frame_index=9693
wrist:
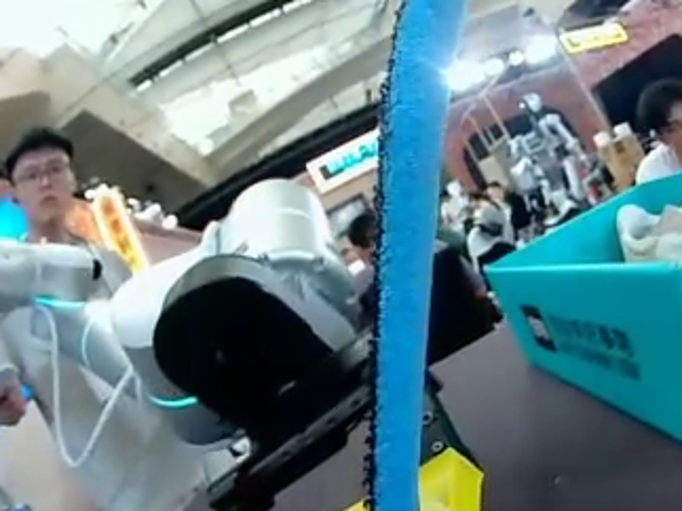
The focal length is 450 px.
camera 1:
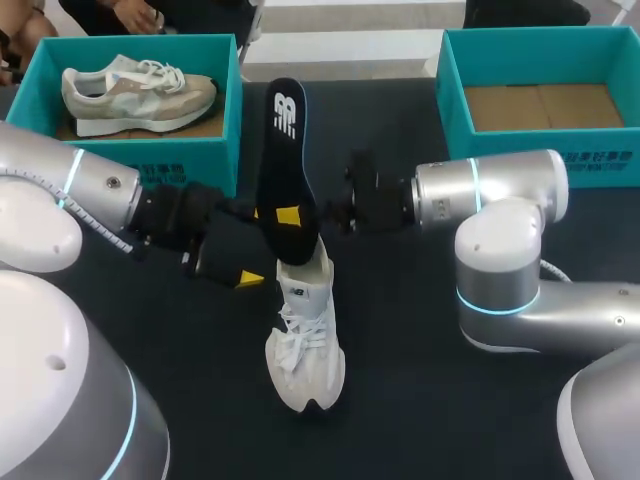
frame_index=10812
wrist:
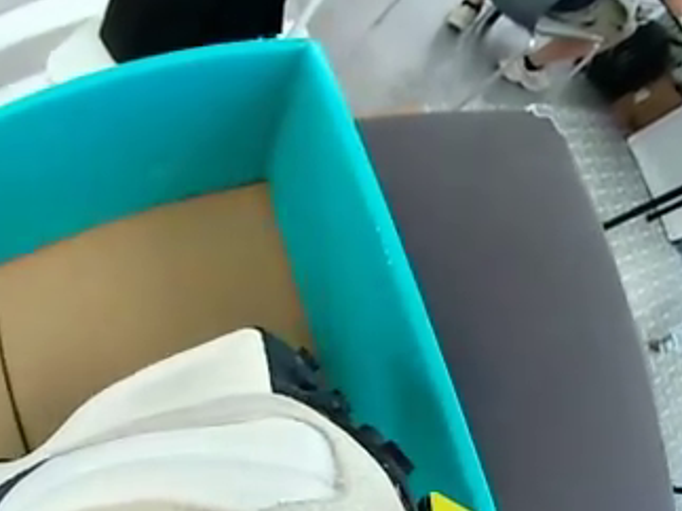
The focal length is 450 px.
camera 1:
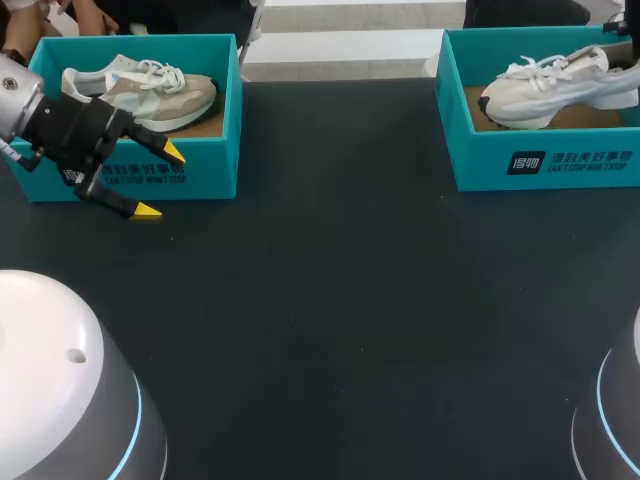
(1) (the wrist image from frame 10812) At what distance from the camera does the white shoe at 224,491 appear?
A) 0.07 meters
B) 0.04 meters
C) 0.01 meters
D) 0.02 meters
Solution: A
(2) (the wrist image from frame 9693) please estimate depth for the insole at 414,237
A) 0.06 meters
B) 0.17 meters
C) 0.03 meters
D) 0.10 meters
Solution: A
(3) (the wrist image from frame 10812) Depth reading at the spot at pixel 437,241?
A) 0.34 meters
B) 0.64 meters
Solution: A
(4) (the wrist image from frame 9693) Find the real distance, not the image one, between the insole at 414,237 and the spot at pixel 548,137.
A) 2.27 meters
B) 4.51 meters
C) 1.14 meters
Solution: B
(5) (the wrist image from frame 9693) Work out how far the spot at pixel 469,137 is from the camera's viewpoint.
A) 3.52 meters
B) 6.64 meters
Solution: B
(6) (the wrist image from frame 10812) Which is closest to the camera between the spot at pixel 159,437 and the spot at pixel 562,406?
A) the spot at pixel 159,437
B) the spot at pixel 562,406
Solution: A
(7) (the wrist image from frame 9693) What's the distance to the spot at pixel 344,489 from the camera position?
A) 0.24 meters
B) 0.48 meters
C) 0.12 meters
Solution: B
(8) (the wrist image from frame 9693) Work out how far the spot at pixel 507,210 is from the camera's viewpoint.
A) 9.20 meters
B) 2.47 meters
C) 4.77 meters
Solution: C
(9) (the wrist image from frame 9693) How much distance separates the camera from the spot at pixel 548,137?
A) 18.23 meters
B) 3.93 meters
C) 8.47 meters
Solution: B
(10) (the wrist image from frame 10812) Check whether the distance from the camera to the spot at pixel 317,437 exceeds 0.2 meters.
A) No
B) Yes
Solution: A
